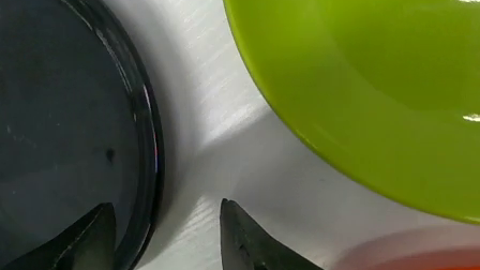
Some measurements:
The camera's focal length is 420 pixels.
What's the spacing between the jaw tips and the lime green plate seen at (374, 8)? Use a full sentence.
Right now, the lime green plate seen at (374, 8) is 3.6 inches from the gripper tips.
What's the spacing between the jaw tips and the black plate seen at (35, 129)? Use a full sentence.
Right now, the black plate seen at (35, 129) is 3.2 inches from the gripper tips.
